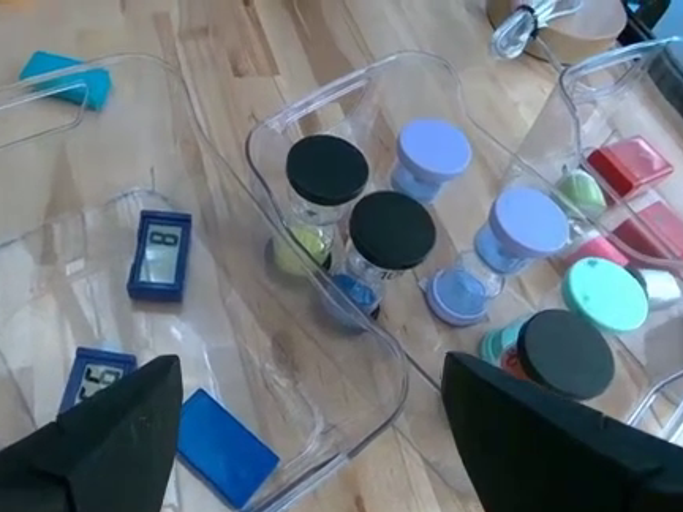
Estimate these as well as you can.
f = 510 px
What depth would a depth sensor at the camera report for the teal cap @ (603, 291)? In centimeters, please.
27 cm
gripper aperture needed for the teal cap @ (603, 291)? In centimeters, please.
4 cm
